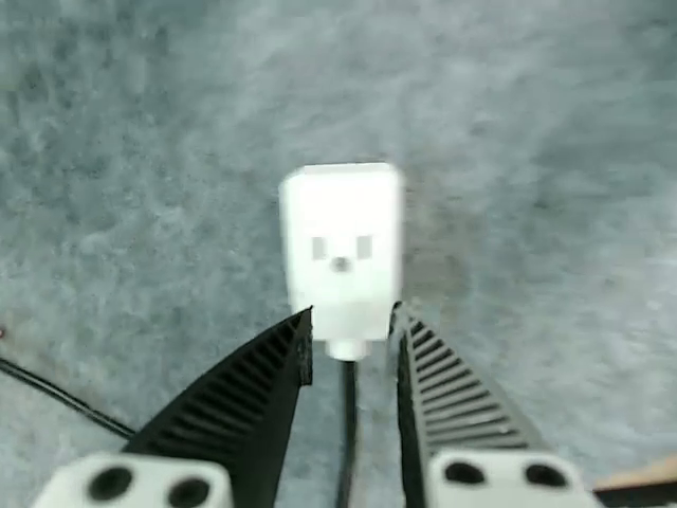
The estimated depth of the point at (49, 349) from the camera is 0.170 meters.
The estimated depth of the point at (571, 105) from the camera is 0.125 meters.
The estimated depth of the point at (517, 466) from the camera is 0.074 meters.
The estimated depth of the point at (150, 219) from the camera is 0.150 meters.
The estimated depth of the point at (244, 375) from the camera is 0.102 meters.
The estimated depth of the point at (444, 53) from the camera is 0.125 meters.
